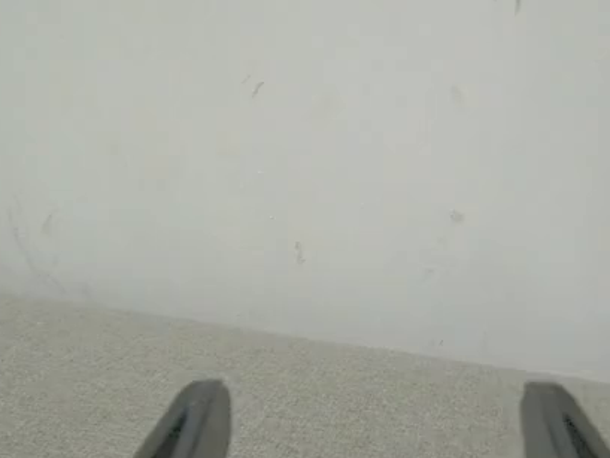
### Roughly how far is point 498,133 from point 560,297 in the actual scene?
5.2 in.

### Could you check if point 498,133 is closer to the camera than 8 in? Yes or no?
No.

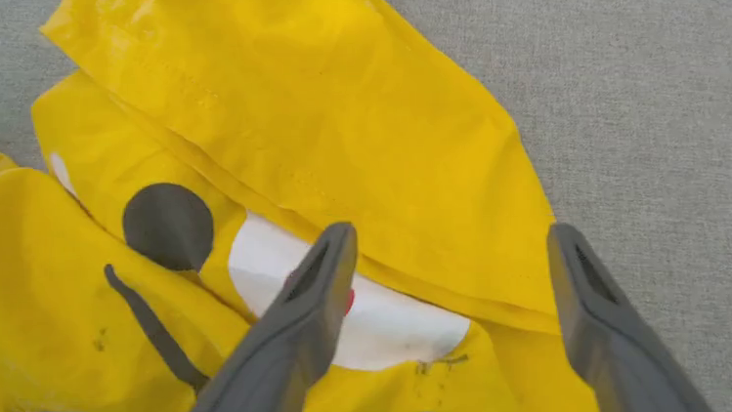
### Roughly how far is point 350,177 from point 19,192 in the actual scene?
4.2 in.

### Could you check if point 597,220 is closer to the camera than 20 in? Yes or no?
Yes.

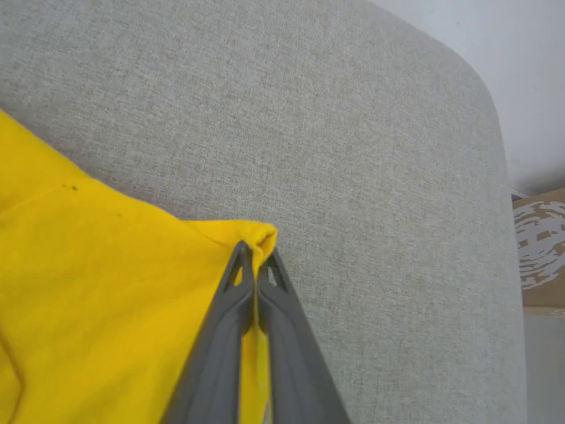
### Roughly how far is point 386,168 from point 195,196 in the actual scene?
4.9 in.

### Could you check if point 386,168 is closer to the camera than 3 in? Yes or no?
No.

